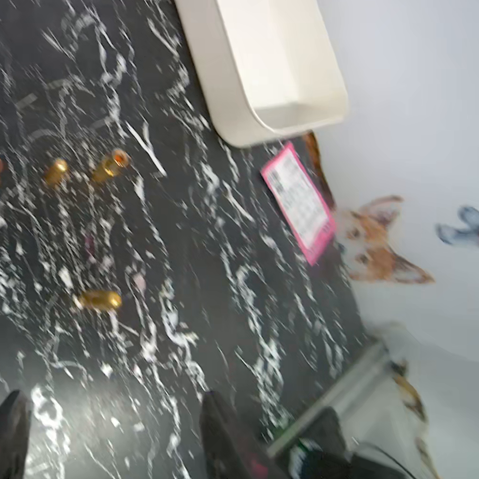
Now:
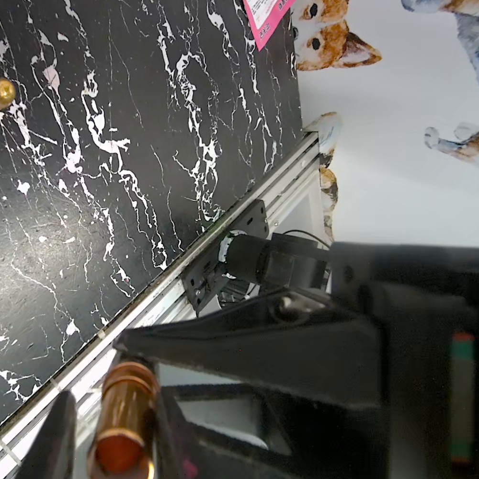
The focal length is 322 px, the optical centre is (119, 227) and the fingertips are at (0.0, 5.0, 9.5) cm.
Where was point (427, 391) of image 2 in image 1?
out of view
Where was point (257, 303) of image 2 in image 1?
out of view
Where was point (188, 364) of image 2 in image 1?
out of view
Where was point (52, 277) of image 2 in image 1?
[118, 466]
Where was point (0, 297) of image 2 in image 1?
out of view
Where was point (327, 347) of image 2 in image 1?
out of view
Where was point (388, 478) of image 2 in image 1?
out of view
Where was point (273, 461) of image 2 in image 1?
out of view
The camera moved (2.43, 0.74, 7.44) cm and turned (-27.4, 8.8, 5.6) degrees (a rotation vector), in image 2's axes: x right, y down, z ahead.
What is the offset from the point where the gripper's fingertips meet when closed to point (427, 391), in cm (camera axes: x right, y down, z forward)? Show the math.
Match in image 1: out of view, so can't triangulate
Estimated depth ≈ 7.5 cm
Right of the camera ≈ 7.2 cm
Down from the camera ≈ 3.6 cm
Offset = (right, down, depth) − fingertips = (7.2, 3.6, 7.5) − (0.0, 5.0, 9.5) = (7.2, -1.4, -2.0) cm
Between the fingers? no
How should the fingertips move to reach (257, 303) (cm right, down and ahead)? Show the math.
Match in image 1: out of view, so can't triangulate
Estimated depth ≈ 13.0 cm
Right of the camera ≈ 5.6 cm
Down from the camera ≈ 2.9 cm
Offset = (right, down, depth) − fingertips = (5.6, 2.9, 13.0) − (0.0, 5.0, 9.5) = (5.6, -2.1, 3.5) cm
Between the fingers? no
